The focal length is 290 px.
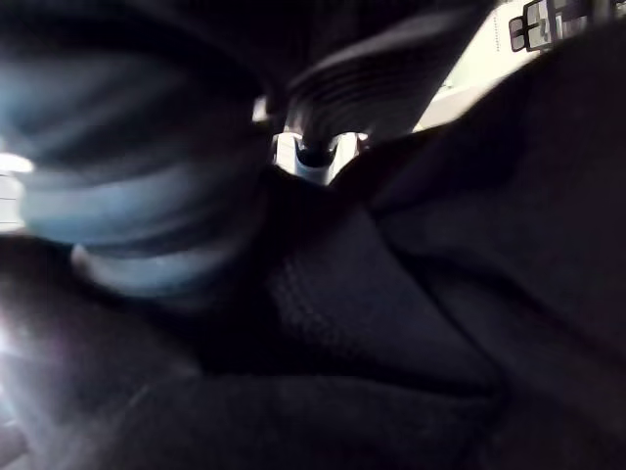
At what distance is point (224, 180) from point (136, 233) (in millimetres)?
20

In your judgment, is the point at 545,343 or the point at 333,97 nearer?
the point at 545,343

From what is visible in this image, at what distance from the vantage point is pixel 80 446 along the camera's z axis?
64 millimetres

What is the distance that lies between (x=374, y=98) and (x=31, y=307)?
0.342 ft

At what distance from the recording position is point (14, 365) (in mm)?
67

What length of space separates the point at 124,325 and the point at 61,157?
4.0 cm

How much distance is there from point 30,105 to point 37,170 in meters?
0.015

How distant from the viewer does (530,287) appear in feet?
0.197

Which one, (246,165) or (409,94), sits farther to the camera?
(409,94)

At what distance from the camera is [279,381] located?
60mm

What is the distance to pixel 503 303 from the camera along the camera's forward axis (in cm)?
6.3

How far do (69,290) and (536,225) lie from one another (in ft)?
0.347

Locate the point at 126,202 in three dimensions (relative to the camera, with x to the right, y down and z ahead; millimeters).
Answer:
(-33, -9, 55)

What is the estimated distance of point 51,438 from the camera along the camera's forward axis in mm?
69

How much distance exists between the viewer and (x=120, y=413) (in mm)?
63

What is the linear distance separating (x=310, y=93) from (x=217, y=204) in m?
0.045

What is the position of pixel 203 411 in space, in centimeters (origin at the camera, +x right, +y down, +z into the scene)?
(-1.8, 2.9, 5.4)

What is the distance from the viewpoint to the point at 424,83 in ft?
0.245

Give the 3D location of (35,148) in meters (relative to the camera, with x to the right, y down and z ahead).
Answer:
(-0.066, -0.025, 0.072)

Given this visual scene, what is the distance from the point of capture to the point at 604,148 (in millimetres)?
42

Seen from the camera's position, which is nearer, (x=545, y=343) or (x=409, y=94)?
(x=545, y=343)
